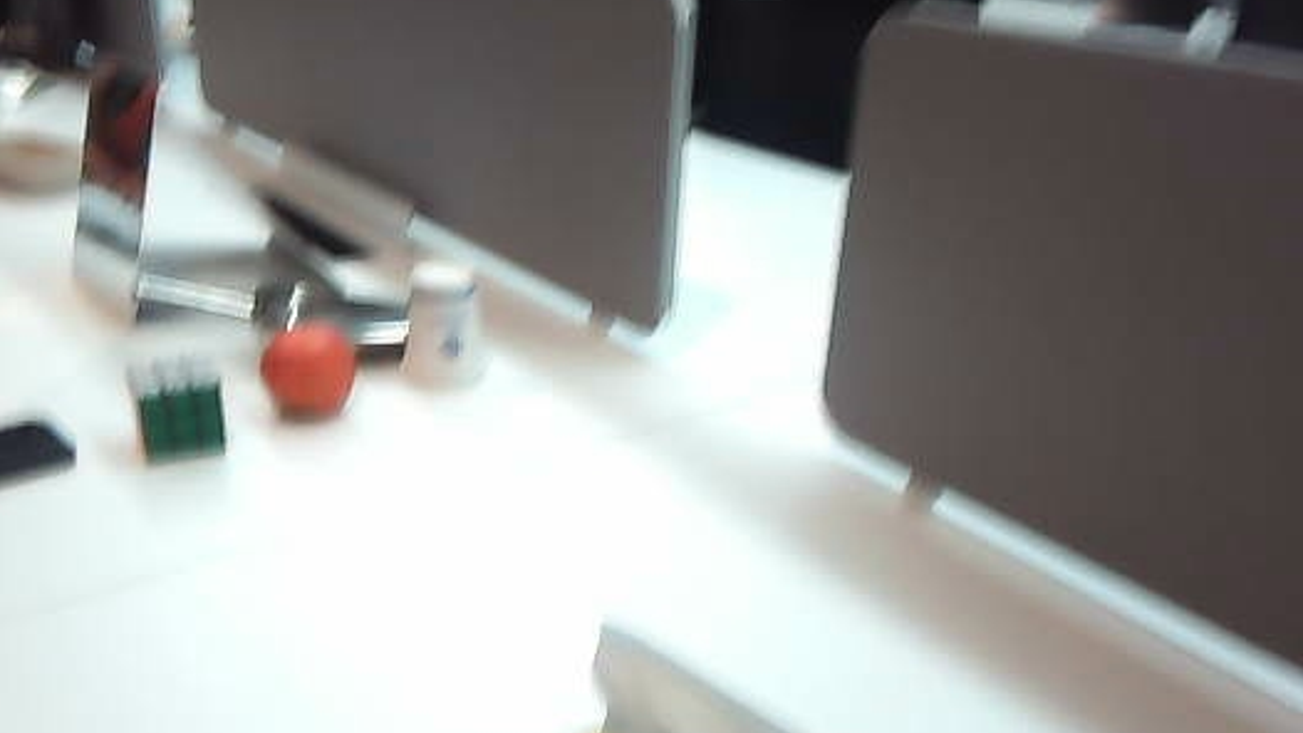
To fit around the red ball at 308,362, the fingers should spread 0.072 m.
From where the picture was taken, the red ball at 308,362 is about 0.880 m away.
